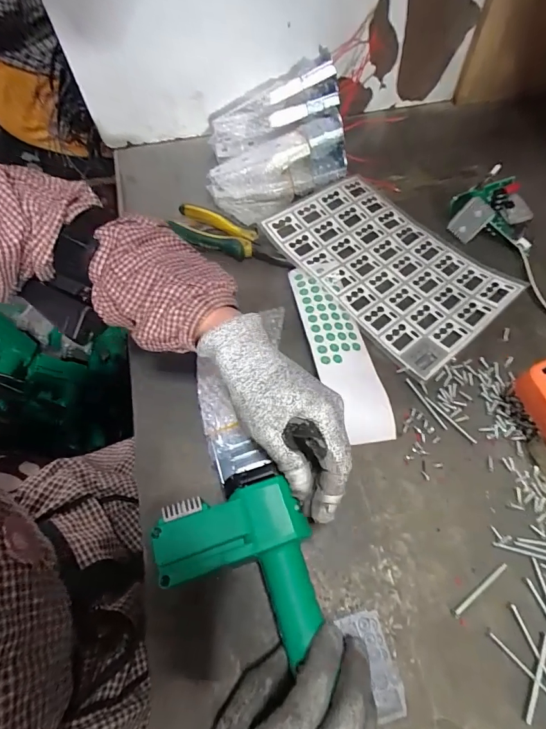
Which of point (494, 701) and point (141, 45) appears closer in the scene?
point (494, 701)

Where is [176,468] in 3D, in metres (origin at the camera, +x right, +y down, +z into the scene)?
(-0.087, 0.095, 0.351)

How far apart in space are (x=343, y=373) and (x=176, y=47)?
443 millimetres

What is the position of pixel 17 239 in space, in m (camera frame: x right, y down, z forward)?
(-0.191, -0.093, 0.299)

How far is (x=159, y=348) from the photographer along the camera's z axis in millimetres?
328

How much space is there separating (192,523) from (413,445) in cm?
21.2

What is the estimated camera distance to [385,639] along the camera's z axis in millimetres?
289

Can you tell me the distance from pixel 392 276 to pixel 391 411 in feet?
0.562

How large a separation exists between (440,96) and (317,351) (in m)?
0.505

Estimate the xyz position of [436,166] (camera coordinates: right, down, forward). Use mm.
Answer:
(241, -289, 569)

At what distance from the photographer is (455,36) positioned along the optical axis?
0.536 m

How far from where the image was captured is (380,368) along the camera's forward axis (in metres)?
0.402

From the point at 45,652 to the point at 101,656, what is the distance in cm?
14.5

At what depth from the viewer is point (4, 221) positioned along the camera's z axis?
0.296 metres

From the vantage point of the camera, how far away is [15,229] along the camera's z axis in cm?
30.0

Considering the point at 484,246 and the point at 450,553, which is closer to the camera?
the point at 450,553

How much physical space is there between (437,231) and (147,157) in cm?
41.3

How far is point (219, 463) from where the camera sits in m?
0.331

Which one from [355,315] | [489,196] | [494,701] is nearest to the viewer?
[494,701]

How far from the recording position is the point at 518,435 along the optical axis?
1.176 feet

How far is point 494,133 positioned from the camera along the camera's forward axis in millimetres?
569

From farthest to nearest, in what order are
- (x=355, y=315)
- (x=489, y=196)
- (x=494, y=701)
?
(x=489, y=196) > (x=355, y=315) > (x=494, y=701)

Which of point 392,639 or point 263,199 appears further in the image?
point 263,199
